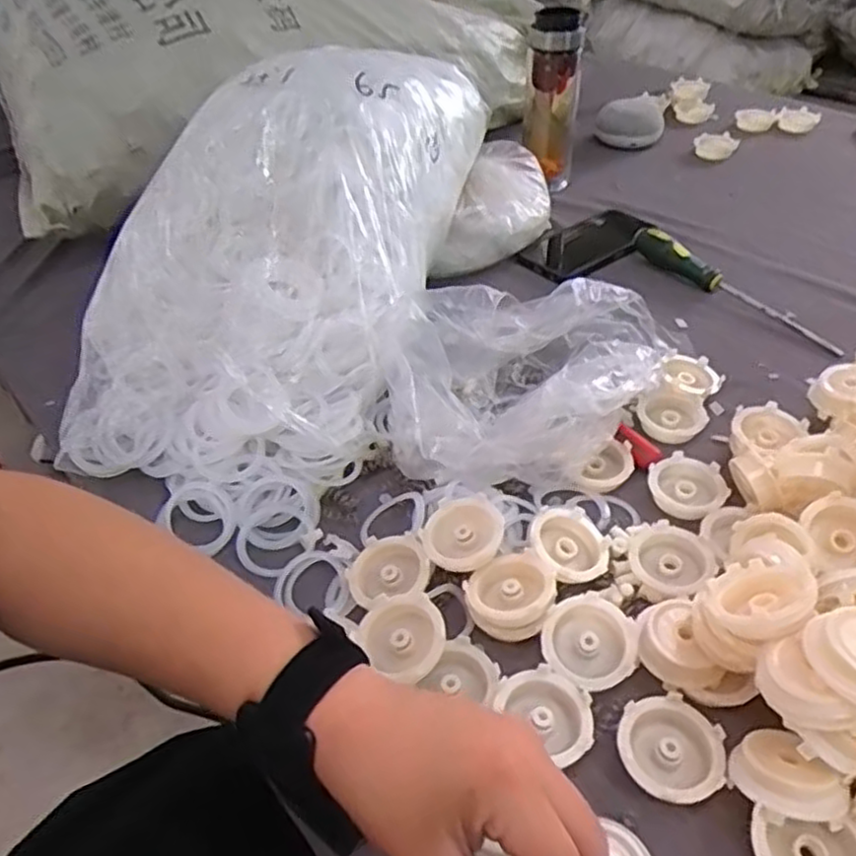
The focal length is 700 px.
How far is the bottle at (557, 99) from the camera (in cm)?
86.5
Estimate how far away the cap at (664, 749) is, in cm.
37.4
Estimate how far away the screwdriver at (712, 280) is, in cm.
70.0
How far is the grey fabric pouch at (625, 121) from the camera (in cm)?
101.5
